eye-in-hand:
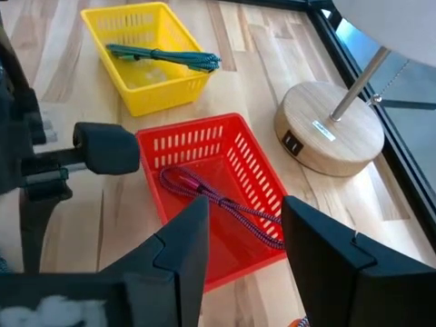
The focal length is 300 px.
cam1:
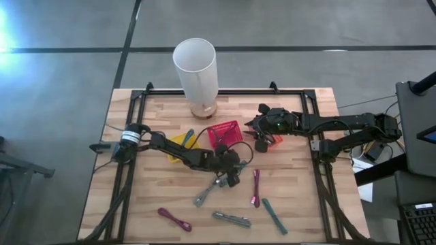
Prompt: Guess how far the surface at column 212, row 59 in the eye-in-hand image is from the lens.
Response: About 33.6 centimetres.

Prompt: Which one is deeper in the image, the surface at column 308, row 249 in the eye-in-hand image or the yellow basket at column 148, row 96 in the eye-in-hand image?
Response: The yellow basket at column 148, row 96 in the eye-in-hand image.

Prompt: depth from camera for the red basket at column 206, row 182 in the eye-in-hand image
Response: About 29.0 centimetres.

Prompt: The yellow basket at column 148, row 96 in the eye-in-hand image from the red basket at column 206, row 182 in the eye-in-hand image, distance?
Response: About 12.0 centimetres.

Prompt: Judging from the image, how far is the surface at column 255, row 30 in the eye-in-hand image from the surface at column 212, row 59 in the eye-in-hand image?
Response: About 22.5 centimetres.

